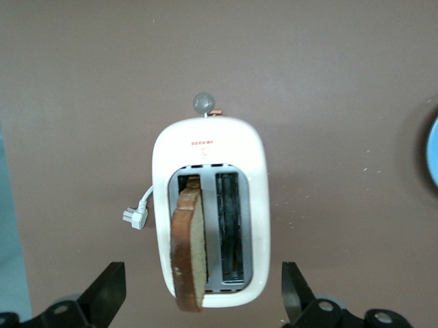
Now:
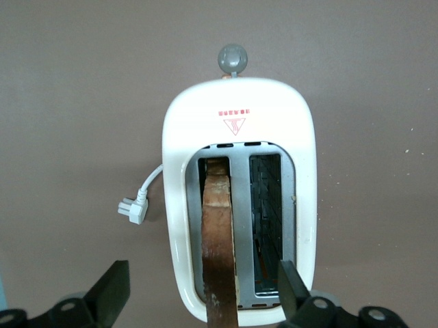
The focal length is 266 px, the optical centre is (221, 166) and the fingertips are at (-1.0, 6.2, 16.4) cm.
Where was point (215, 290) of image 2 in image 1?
[177, 265]
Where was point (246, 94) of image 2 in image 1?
[211, 129]
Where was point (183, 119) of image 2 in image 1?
[166, 147]
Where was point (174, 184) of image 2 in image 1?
[159, 195]
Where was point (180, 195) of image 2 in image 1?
[164, 203]
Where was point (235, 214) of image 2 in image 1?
[206, 218]
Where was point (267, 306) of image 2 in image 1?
[232, 291]
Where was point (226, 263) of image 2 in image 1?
[185, 246]
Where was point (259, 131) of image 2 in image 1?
[220, 155]
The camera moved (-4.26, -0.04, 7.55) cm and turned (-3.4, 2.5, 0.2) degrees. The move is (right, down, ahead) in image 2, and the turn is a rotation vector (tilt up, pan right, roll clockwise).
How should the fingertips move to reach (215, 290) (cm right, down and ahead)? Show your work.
Match in image 1: (177, 265)
Lens distortion: small
Corrected for the turn = (177, 265) rotated by (3.4, -2.5, -0.2) degrees = (166, 248)
Parallax in x = 166 - 215 = -49 px
Pixels from centre = 166 - 221 = -55 px
Depth = (focal length * move right - pixels from centre * move ahead) / parallax = (266 * (-4.26) - (-55) * 7.55) / (-49) = (-1133.16 - (-415.25)) / (-49) = -717.91 / (-49) = 14.7 cm
Right of the camera = (x - centre x) * depth / focal length = (215 - 221) * 14.7 / 266 = -0.3 cm
Down from the camera = (y - centre y) * depth / focal length = (290 - 166) * 14.7 / 266 = 6.9 cm
From the fingertips = (right, down, depth) - fingertips = (-0.3, 6.9, 14.7) - (-1.0, 6.2, 16.4) = (0.7, 0.7, -1.7) cm
Between the fingers? yes
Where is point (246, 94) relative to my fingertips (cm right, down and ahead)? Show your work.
Match in image 1: (211, 129)
Lens distortion: small
Corrected for the turn = (211, 129) rotated by (3.4, -2.5, -0.2) degrees = (199, 113)
Parallax in x = 199 - 246 = -47 px
Pixels from centre = 199 - 221 = -22 px
Depth = (focal length * move right - pixels from centre * move ahead) / parallax = (266 * (-4.26) - (-22) * 7.55) / (-47) = (-1133.16 - (-166.1)) / (-47) = -967.06 / (-47) = 20.6 cm
Right of the camera = (x - centre x) * depth / focal length = (246 - 221) * 20.6 / 266 = 1.9 cm
Down from the camera = (y - centre y) * depth / focal length = (94 - 166) * 20.6 / 266 = -5.6 cm
From the fingertips = (right, down, depth) - fingertips = (1.9, -5.6, 20.6) - (-1.0, 6.2, 16.4) = (2.9, -11.8, 4.2) cm
Between the fingers? no
